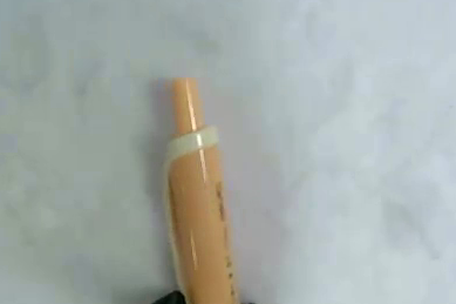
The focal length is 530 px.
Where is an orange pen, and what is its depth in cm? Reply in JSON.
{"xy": [201, 216], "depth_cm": 11.1}
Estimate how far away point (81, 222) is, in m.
0.11
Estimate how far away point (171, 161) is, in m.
0.11
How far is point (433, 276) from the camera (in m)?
0.12
